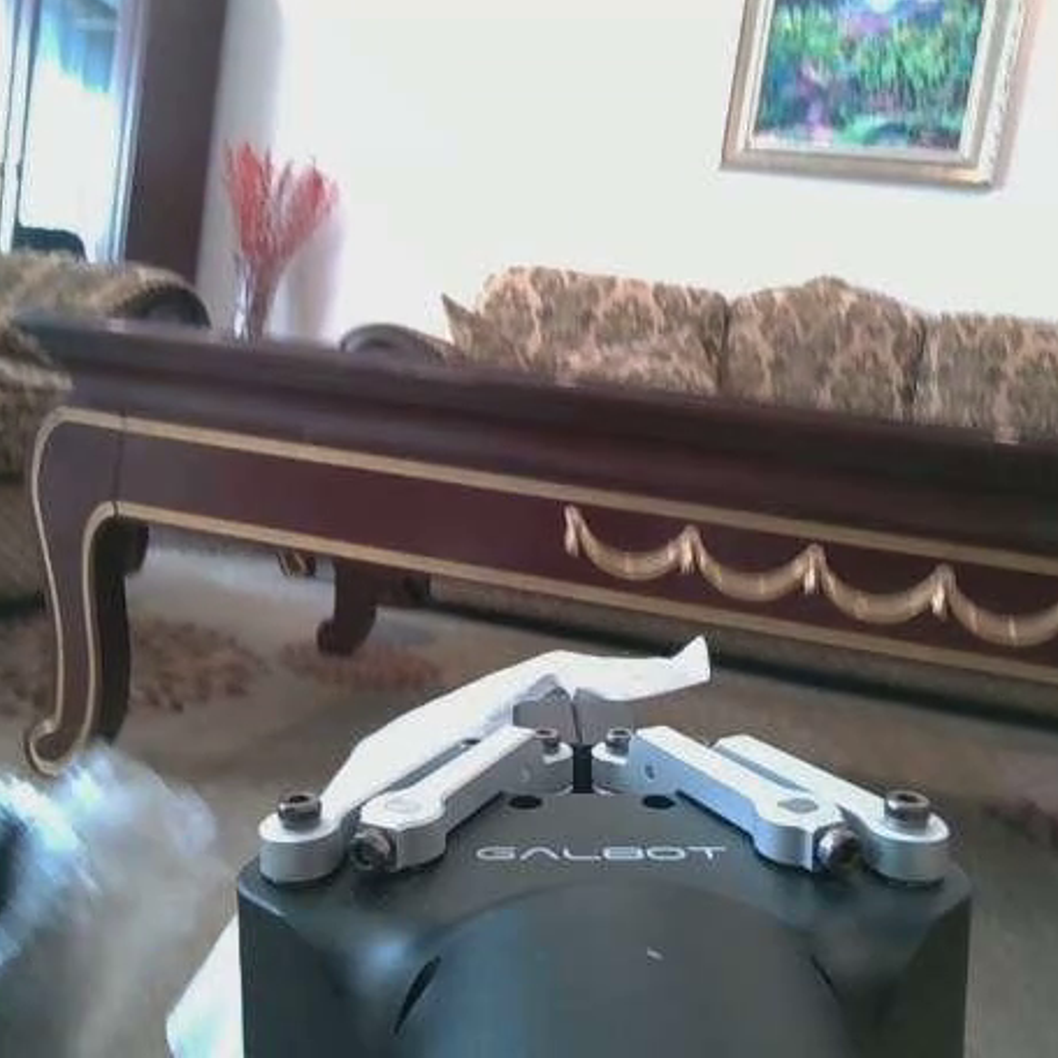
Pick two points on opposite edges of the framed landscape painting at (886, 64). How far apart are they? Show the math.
True size ~ 78.5 cm
Opposite edges: (739, 52), (1014, 75)
Apparent size = sqrt((1014 - 739)**2 + (75 - 52)**2) = 276 px
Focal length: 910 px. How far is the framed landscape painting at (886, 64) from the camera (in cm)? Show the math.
Distance = focal length * true size / apparent size = 910 * 78.5 / 276 = 258.8 cm
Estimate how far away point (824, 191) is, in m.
2.725
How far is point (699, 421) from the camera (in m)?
0.787
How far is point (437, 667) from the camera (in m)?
1.685
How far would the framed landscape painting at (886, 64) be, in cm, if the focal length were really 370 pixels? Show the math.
Distance = focal length * true size / apparent size = 370 * 78.5 / 276 = 105.2 cm
